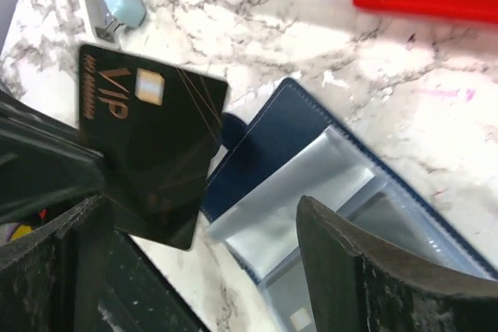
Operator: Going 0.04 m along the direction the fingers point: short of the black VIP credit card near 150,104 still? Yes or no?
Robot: No
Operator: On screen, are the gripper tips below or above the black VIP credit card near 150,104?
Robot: Below
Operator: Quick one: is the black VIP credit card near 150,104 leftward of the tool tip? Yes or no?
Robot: Yes
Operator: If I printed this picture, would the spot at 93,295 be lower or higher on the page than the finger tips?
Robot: Lower
